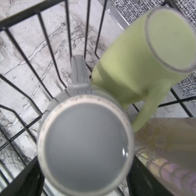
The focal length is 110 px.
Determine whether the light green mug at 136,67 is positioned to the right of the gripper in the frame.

yes

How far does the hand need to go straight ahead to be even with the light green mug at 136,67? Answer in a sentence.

The fingertips would come level with the light green mug at 136,67 after a forward move of 0.029 metres.

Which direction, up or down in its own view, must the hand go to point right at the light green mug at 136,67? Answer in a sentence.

Seen from the hand camera, aiming at the light green mug at 136,67 calls for a shift up.

